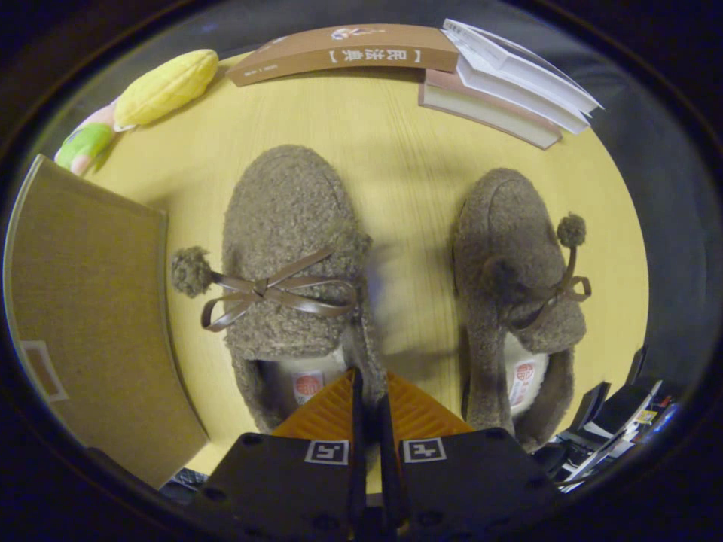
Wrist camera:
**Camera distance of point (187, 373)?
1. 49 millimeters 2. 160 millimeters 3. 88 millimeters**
2. 160 millimeters

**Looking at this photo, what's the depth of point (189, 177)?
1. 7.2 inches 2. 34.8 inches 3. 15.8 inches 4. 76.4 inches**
1. 7.2 inches

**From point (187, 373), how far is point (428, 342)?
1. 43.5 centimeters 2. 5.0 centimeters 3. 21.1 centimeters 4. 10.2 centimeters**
3. 21.1 centimeters

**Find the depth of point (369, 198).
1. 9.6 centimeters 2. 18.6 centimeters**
2. 18.6 centimeters

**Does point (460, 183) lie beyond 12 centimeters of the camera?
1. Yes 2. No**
1. Yes

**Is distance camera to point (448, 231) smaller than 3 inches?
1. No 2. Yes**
1. No

